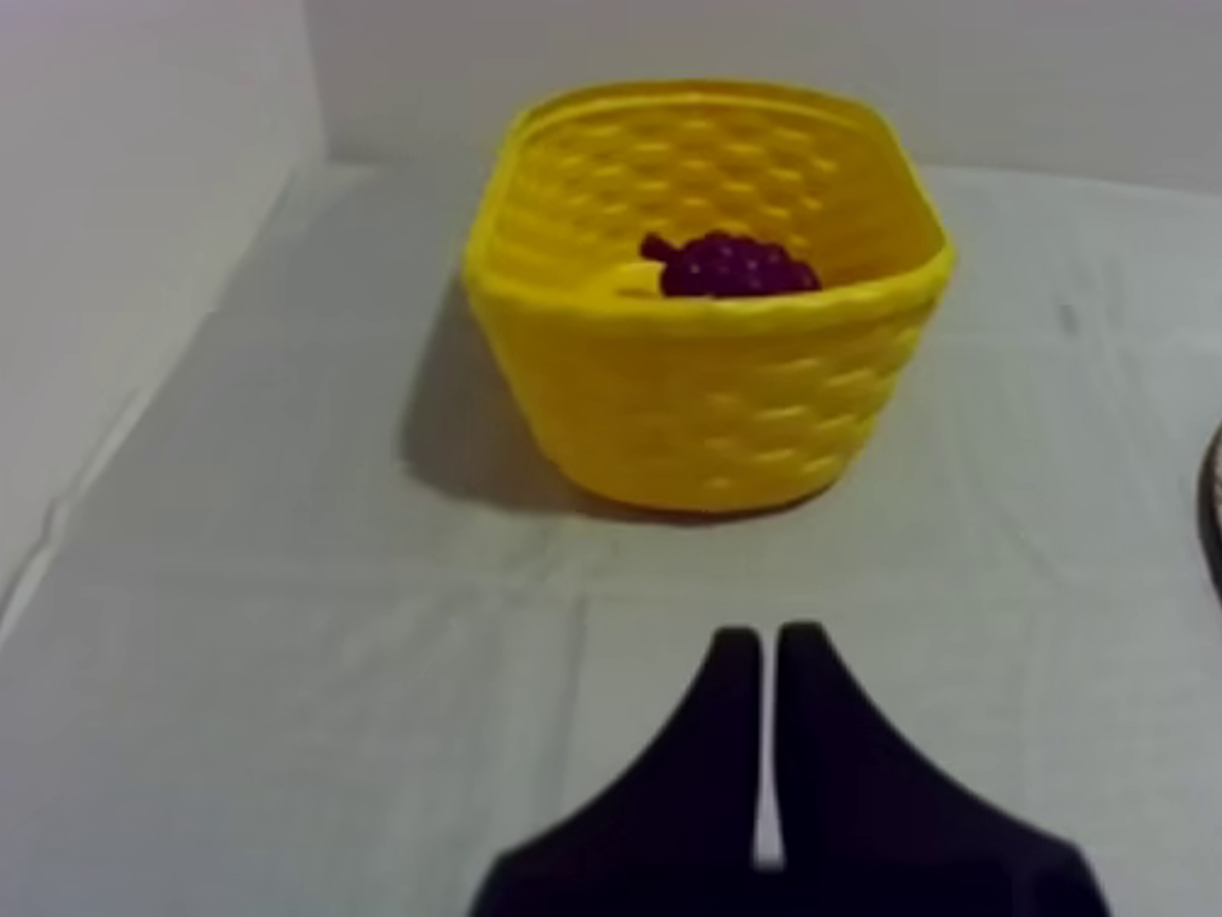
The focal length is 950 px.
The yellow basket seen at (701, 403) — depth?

Close to 34.5 cm.

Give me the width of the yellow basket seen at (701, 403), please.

17.3 cm or so.

